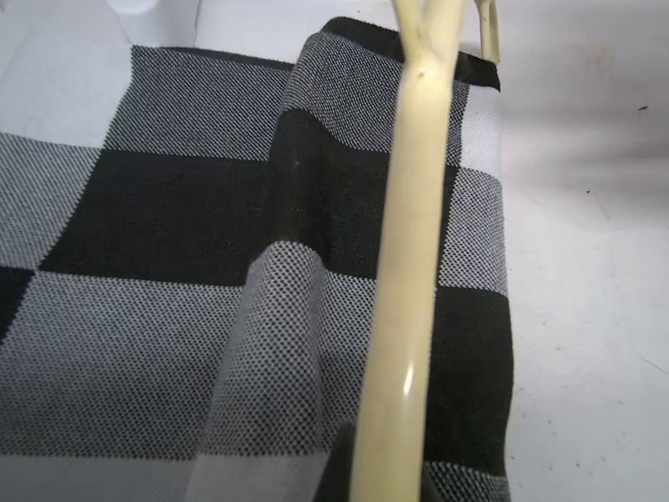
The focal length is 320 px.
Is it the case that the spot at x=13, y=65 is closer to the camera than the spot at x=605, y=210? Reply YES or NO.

NO

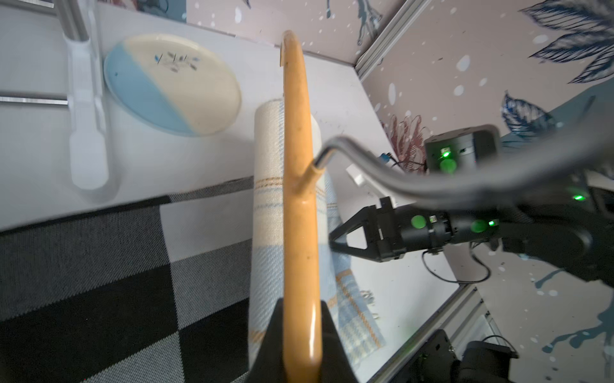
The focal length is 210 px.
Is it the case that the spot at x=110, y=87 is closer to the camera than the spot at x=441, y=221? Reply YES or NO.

NO

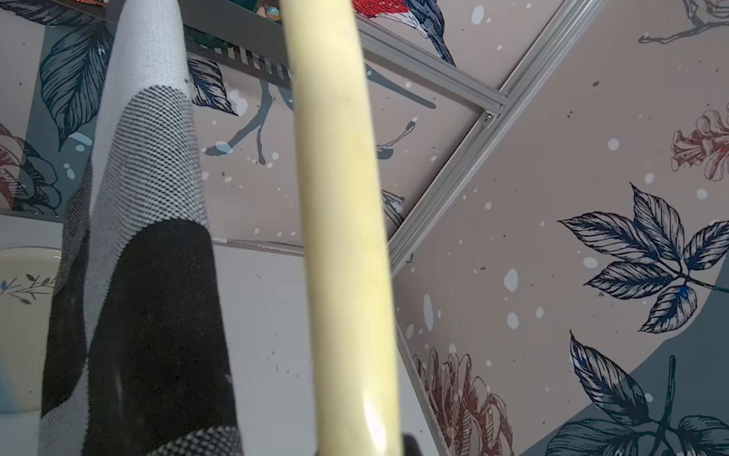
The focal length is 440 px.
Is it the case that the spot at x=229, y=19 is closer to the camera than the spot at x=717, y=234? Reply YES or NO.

YES

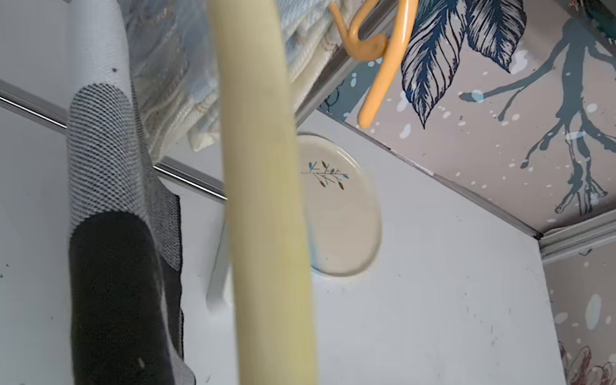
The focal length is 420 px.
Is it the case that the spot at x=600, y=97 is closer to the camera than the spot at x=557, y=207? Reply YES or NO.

YES

